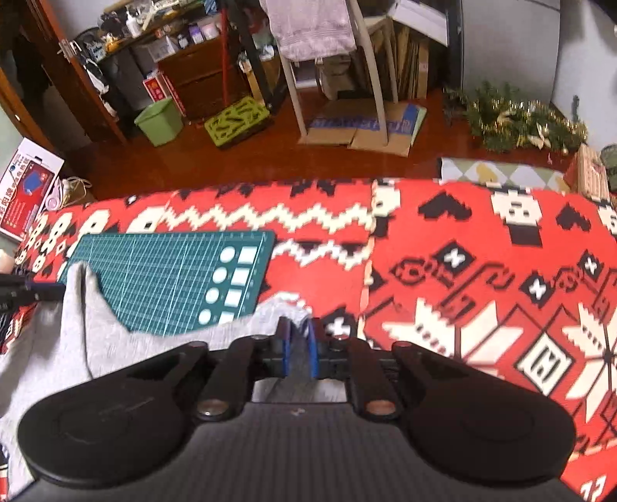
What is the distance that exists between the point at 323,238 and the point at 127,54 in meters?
2.46

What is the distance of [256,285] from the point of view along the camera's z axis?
0.683 feet

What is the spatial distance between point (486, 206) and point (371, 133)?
1009mm

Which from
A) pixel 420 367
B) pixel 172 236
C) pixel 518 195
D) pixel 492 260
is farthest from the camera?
pixel 172 236

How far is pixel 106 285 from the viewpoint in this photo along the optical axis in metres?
0.26

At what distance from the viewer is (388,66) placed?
1.04 meters

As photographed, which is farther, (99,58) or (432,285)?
(99,58)

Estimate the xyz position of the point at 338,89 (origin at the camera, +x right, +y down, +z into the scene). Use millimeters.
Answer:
(210, -847, 1304)

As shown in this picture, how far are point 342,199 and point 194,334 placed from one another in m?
0.16

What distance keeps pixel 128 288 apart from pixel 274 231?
6.07 inches

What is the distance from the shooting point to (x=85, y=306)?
228 mm

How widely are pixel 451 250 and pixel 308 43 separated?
85.7cm

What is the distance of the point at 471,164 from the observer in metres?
0.85

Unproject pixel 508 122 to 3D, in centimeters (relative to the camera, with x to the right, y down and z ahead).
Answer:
(86.7, -53.9, 85.2)

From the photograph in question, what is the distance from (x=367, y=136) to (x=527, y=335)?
1100mm

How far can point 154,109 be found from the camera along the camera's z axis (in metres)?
1.45

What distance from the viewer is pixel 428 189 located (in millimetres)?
220

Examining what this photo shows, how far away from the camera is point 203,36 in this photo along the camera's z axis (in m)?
1.19

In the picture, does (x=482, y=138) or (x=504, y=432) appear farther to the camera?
(x=482, y=138)

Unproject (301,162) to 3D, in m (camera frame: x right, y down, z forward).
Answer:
(0.016, -0.362, 1.102)

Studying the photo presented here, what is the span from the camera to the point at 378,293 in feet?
0.60

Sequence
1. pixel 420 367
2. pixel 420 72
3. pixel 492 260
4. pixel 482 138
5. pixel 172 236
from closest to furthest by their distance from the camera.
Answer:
1. pixel 420 367
2. pixel 492 260
3. pixel 172 236
4. pixel 482 138
5. pixel 420 72

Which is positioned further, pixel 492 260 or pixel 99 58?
pixel 99 58
